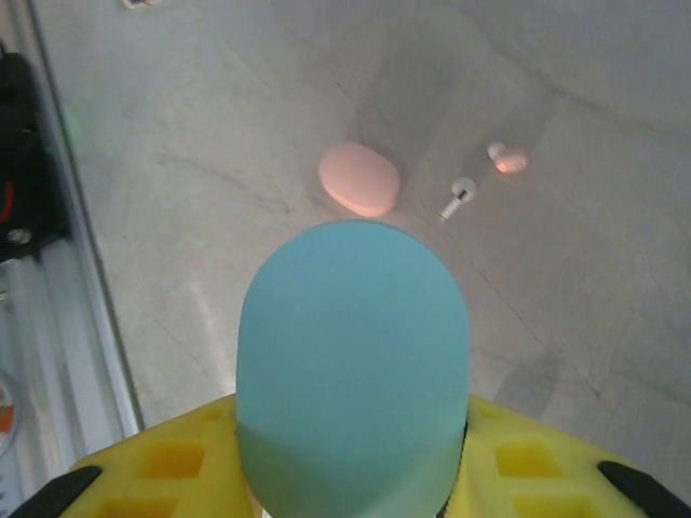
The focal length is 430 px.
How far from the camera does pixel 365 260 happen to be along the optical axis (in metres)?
0.07

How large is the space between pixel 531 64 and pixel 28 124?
0.42 m

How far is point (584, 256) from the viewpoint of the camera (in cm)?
27.9

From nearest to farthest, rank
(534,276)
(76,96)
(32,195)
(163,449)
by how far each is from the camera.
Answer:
(163,449)
(534,276)
(32,195)
(76,96)

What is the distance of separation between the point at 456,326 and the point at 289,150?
0.28 metres

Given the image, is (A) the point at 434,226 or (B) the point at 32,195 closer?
(A) the point at 434,226

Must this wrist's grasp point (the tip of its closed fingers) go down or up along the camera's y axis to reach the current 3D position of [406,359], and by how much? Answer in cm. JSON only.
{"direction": "up", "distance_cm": 1.9}

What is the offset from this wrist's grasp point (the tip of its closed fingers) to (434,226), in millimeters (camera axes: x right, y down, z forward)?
(65, -59, 206)

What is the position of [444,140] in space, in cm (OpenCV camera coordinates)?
(7.7, -8.9, 31.5)

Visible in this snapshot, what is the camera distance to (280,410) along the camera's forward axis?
71mm

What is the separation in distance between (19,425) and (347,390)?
0.34 meters

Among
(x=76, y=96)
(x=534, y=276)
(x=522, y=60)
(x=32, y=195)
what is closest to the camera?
(x=534, y=276)

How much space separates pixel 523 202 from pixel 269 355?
26.9 centimetres

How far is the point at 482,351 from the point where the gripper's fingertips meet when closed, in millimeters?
202

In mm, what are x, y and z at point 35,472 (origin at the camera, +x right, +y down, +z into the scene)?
(-213, 148, 294)

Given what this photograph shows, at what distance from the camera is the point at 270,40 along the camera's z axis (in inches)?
14.28

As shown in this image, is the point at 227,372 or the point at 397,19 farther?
the point at 397,19

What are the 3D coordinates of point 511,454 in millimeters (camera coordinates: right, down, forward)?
(27, 31, 67)

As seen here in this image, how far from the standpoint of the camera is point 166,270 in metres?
0.32

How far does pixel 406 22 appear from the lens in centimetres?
34.8

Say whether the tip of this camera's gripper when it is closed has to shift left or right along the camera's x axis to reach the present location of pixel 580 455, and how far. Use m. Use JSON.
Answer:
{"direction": "right", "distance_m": 0.036}

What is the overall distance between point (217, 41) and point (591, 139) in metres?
0.31

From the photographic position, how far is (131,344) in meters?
0.31

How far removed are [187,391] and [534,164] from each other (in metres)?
0.29

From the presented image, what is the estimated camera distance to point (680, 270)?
26.8 centimetres

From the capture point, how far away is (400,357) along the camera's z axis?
0.07m

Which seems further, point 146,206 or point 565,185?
point 146,206
